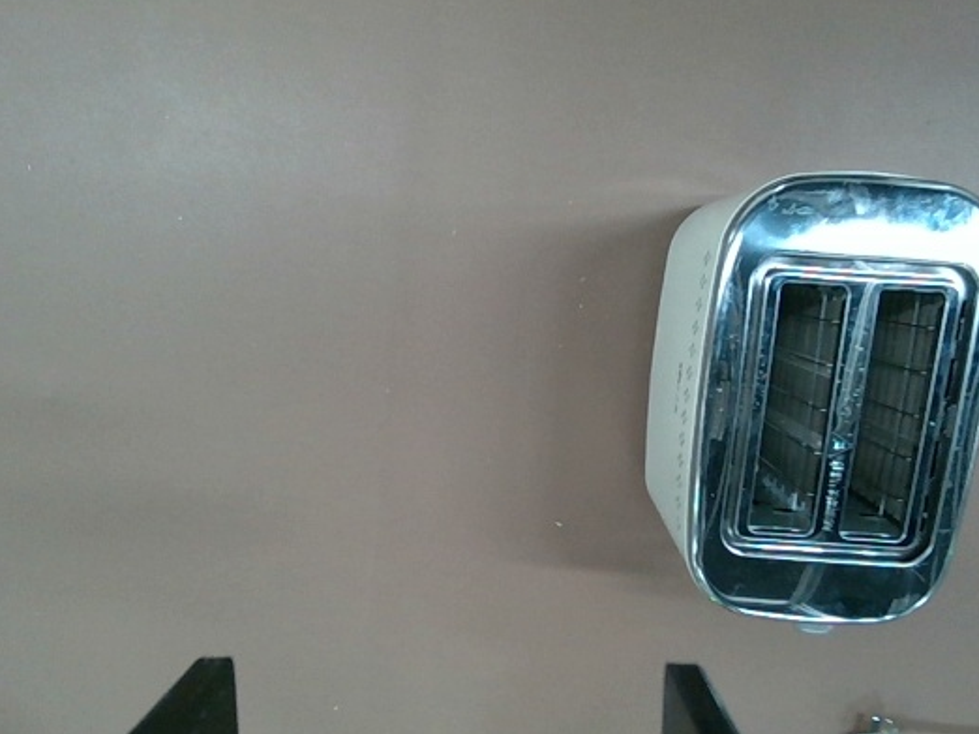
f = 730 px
[INFO] TCP delta to the toaster at (833, 299) (cm; use signs: + is right and up and forward): (19, 10, 24)
